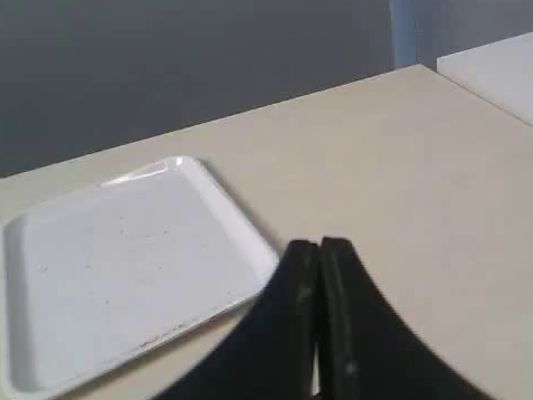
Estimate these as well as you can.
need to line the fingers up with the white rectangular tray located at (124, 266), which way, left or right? left
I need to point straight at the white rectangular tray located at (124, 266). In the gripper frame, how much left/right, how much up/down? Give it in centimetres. 16.0 centimetres left / 19.2 centimetres down
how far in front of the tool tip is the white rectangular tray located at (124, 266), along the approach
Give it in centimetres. 28.8 centimetres
